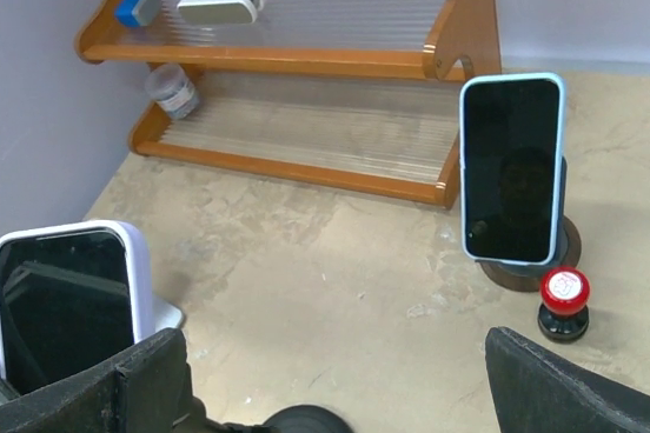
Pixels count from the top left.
Input: Is the strip of image to the left of the phone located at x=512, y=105 wider than the strip to its right?
Output: Yes.
Input: If one sentence says the red knob is not left of centre and another says the red knob is not right of centre, which sentence is correct, the second or the first?
Output: The first.
Input: If a lid made to fit the phone were put over the red knob, would it be too small?
Output: No.
